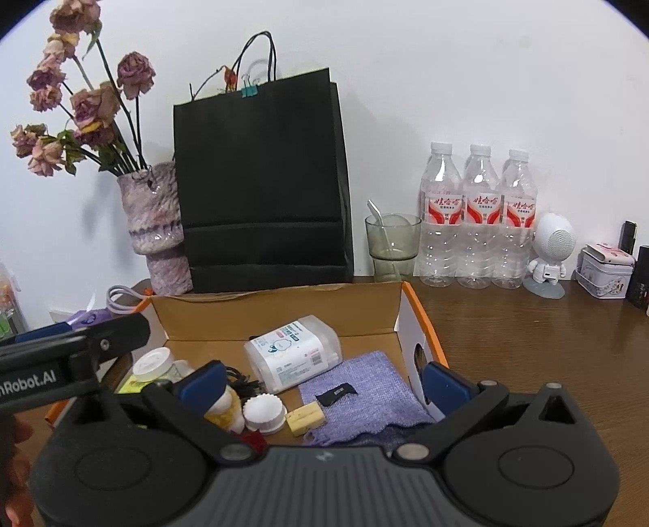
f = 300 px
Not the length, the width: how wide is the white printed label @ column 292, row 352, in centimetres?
Around 5.4 cm, I'd say.
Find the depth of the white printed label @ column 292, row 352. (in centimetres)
About 27.2 cm from the camera.
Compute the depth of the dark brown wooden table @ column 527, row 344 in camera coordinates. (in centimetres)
31.0 cm.
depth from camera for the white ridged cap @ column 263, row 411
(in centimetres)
24.3 cm or so.
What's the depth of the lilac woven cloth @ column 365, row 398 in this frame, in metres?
The depth is 0.264 m.
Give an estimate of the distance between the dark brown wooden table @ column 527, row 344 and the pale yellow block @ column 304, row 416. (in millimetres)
About 279 mm.
